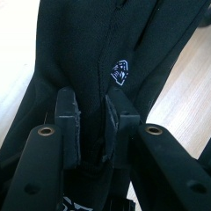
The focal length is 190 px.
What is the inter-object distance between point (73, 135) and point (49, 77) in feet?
0.146

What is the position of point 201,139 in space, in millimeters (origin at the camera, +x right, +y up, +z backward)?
(125, -45, -277)

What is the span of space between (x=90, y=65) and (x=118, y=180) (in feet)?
0.219

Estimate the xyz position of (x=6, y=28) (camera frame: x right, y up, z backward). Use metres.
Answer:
(-0.133, 0.104, -0.239)

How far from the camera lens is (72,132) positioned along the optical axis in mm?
80

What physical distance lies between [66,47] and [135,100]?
0.053 meters

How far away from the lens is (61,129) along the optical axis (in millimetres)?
76

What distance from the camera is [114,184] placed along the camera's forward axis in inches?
4.38

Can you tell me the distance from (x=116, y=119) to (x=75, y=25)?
56 mm

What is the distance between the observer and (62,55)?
0.349 feet

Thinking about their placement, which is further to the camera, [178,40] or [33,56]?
[33,56]

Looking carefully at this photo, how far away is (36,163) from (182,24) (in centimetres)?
11.6

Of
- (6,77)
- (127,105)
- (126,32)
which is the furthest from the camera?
(6,77)

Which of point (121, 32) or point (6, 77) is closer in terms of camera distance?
point (121, 32)

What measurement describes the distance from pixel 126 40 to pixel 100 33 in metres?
0.018

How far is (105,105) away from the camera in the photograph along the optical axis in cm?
10.3

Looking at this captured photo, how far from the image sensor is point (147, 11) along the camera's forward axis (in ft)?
0.391

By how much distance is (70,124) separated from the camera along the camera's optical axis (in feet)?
0.260

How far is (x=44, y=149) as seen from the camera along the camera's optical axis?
0.209 ft

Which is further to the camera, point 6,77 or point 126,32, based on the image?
point 6,77

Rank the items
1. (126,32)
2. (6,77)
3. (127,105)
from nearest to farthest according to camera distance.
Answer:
1. (127,105)
2. (126,32)
3. (6,77)

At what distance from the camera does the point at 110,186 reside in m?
0.108

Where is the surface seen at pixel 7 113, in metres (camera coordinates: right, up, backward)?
(-0.118, -0.009, -0.215)
